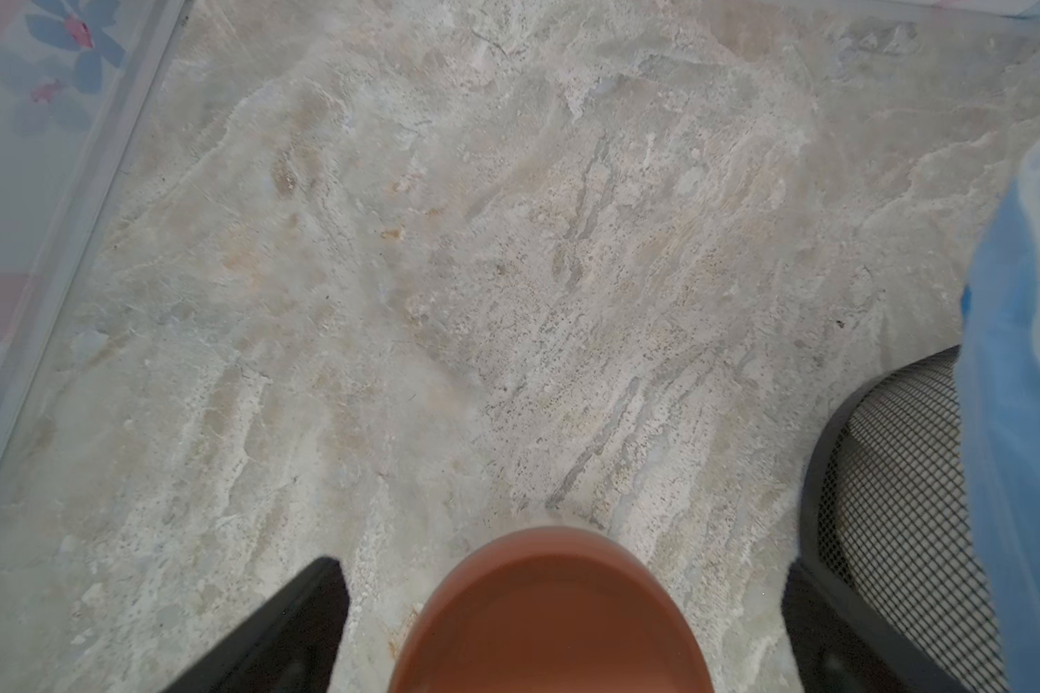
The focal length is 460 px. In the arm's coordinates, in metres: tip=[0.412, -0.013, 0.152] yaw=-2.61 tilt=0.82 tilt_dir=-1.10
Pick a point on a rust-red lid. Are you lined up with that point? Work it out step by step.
Rust-red lid: pixel (552, 629)
Spot straight below the gripper: (562, 560)
Offset right in the image ≈ -0.002 m
Offset up in the image ≈ -0.014 m
Image right, in the arm's axes = (cos(yaw), sin(yaw)) = (cos(-2.61), sin(-2.61)) = (-0.862, -0.507)
Image up, in the arm's axes = (-sin(yaw), cos(yaw)) = (0.507, -0.862)
Move = offset right × image right + offset up × image up = -0.002 × (-0.862, -0.507) + (-0.014) × (0.507, -0.862) = (-0.005, 0.013) m
Target = tip + move = (0.412, -0.013) + (-0.005, 0.013) = (0.407, 0.000) m
Length of the move = √((-0.005)² + 0.013²) = 0.014 m
Lined up (within 0.02 m)? 0.014 < 0.02, so yes
